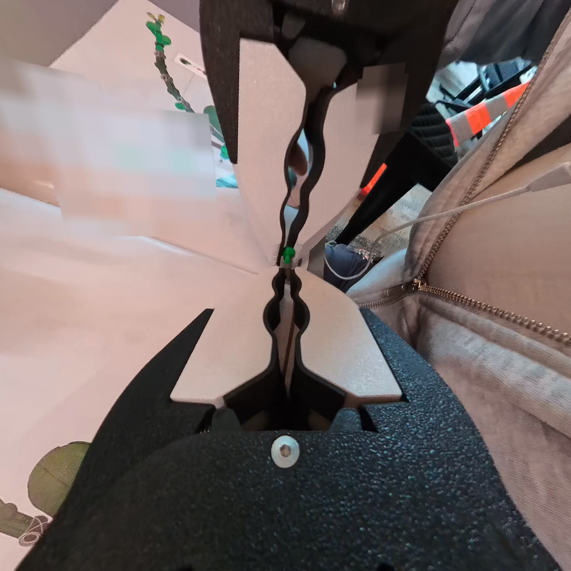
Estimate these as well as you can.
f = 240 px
| more remote of the surface at column 223, row 67 and the small bead at column 287, row 253 | The small bead at column 287, row 253. |
| farther object (the surface at column 39, row 23 | the surface at column 263, row 123) | The surface at column 39, row 23. |
| further back: the surface at column 533, row 162 or the surface at column 218, row 88 | The surface at column 533, row 162. |
